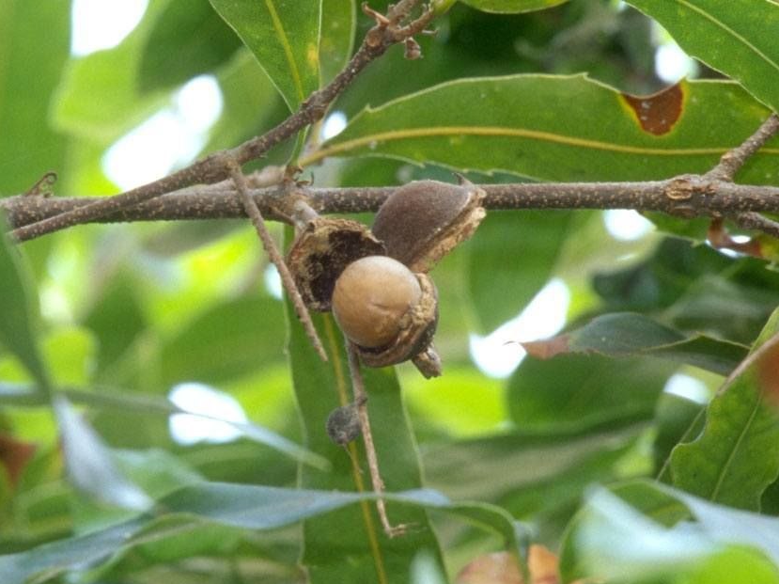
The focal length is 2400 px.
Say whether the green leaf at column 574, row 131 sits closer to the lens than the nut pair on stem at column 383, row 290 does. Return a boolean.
False

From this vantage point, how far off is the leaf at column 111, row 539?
61.9cm

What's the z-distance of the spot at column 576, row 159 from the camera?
71.1cm

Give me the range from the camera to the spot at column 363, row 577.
73.0cm

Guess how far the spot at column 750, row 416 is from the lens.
64.3cm

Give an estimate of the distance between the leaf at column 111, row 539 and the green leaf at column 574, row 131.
19.8cm

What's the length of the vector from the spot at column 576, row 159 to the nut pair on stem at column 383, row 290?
13.0cm

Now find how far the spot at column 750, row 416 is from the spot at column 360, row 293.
11.6cm

